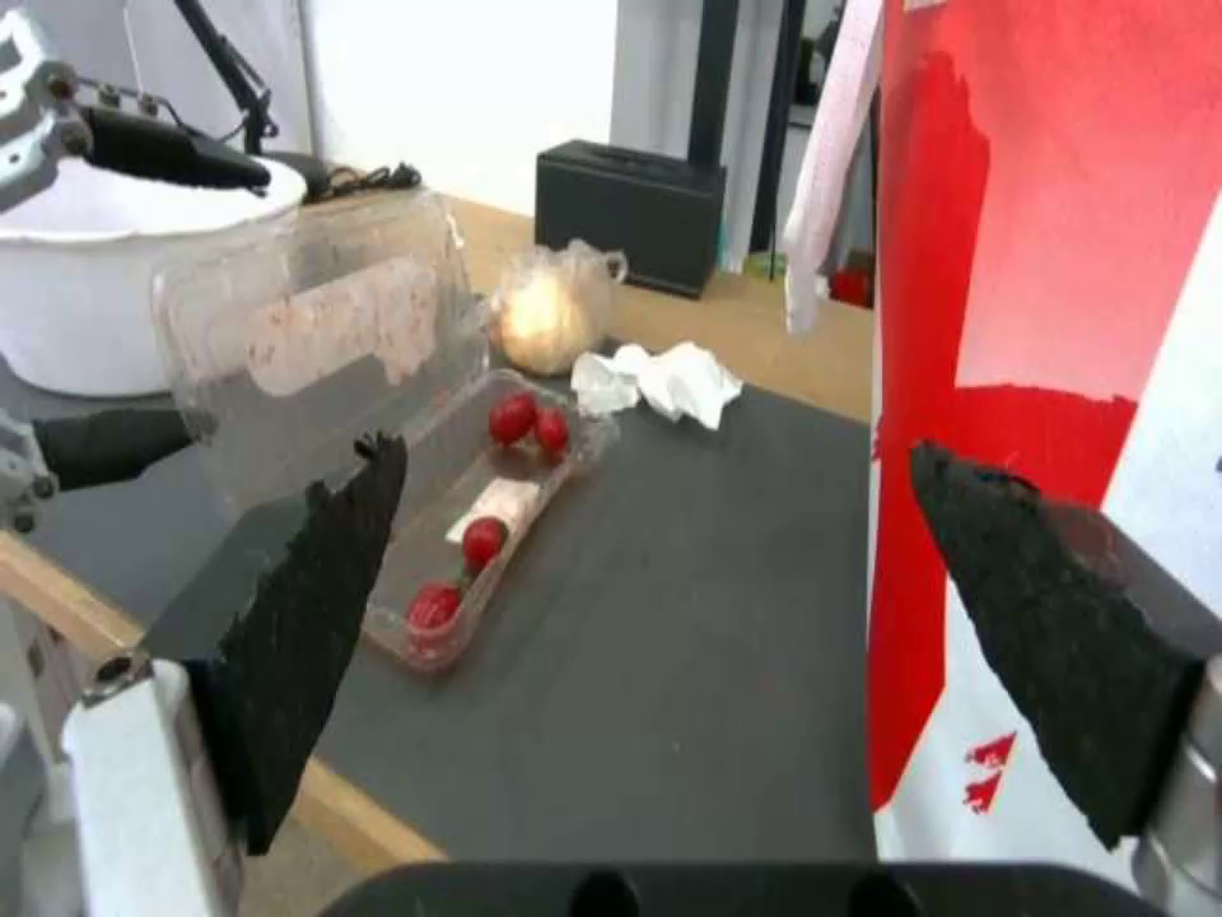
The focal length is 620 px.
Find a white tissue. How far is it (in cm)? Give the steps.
Location: (681, 380)
Opposite edges: (573, 369), (740, 391)
Size in the image = sqrt((740 - 573)^2 + (391 - 369)^2) = 168 px
Real size ≈ 13.8 cm
Distance = focal length * real size / size in the image = 620 * 13.8 / 168 = 50.9 cm
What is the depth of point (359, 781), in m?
0.241
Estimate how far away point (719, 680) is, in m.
0.297
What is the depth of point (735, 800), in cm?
25.4
